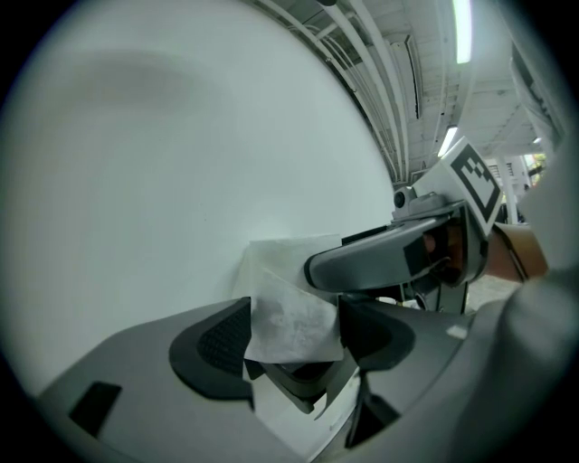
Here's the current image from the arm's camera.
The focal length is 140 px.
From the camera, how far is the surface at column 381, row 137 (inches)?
57.8
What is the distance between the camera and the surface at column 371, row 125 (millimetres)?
1355
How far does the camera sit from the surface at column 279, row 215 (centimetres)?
17.2
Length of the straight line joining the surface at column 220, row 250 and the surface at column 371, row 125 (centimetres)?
215.9
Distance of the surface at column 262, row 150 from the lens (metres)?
0.164
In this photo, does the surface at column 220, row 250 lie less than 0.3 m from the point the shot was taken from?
Yes
